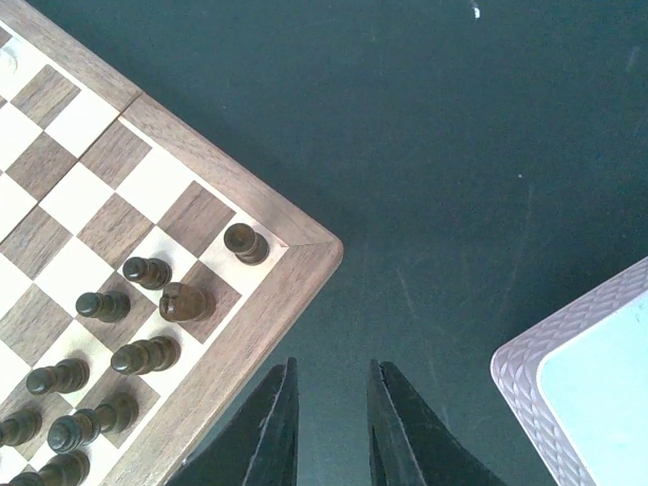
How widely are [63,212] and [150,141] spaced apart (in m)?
0.059

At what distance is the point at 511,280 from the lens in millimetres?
227

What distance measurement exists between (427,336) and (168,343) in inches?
5.20

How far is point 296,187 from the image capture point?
0.791 ft

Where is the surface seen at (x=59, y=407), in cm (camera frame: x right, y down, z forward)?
(-12.7, 7.9, 19.6)

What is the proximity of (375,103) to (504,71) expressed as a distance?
8.3 centimetres

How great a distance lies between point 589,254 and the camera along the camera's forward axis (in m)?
0.229

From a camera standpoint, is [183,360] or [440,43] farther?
[440,43]

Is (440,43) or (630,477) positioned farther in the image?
(440,43)

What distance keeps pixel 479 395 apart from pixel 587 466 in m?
0.059

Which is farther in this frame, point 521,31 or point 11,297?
point 521,31

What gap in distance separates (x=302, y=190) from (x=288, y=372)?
0.547ft

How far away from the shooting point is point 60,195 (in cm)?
21.7

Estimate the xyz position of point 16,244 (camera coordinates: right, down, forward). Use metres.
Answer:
(-0.161, 0.001, 0.212)

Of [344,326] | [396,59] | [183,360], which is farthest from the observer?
[396,59]

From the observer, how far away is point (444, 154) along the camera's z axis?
0.243 m

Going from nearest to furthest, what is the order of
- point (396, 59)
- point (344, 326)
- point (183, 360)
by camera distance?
point (183, 360) < point (344, 326) < point (396, 59)

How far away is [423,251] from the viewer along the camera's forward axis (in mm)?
232

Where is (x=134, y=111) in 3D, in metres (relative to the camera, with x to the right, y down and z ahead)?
(-0.105, -0.073, 0.226)

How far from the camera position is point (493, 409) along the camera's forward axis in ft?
0.702

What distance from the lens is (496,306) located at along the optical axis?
0.225 metres

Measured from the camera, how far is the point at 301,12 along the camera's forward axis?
26.6cm

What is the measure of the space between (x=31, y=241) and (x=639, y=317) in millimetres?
324
